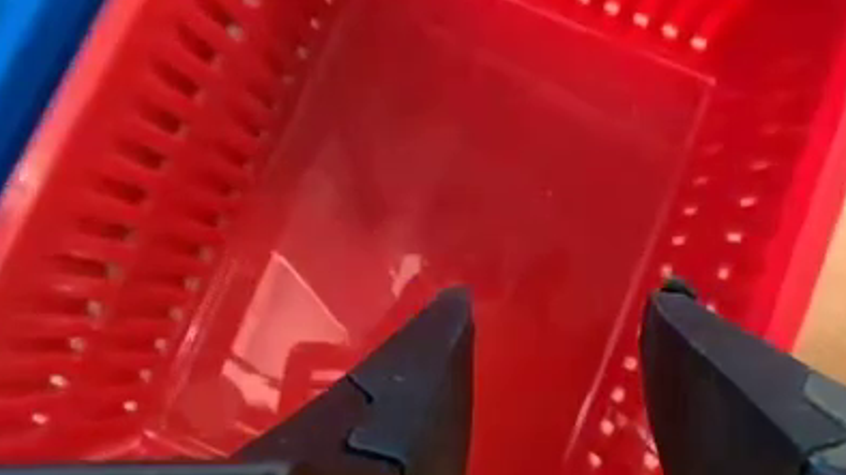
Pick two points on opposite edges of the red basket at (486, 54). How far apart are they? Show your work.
Physical span ≈ 14.1 cm
Opposite edges: (74, 68), (801, 318)
Span in pixels = √((801 - 74)² + (318 - 68)²) = 769 px
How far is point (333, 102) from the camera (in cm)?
19.9
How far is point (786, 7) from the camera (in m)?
0.155
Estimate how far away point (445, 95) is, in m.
0.199
